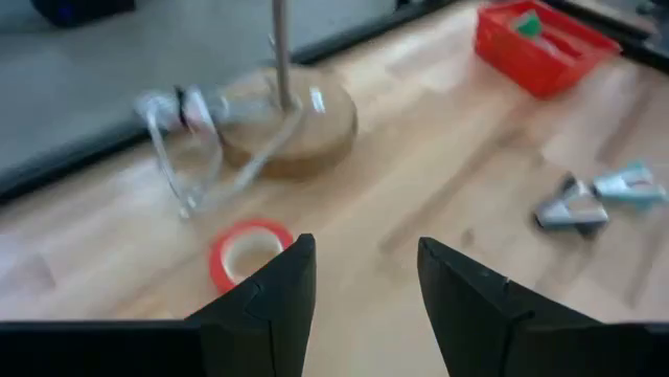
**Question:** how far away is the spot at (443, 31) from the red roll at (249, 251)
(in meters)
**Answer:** 0.461m

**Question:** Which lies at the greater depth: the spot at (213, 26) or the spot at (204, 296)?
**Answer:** the spot at (213, 26)

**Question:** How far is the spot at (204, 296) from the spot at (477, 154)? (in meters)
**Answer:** 0.299m

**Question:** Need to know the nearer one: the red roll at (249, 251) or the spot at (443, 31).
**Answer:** the red roll at (249, 251)

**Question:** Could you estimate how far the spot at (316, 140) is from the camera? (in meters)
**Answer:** 0.311m

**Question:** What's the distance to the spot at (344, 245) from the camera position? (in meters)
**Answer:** 0.283m

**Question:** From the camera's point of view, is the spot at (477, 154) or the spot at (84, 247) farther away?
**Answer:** the spot at (477, 154)

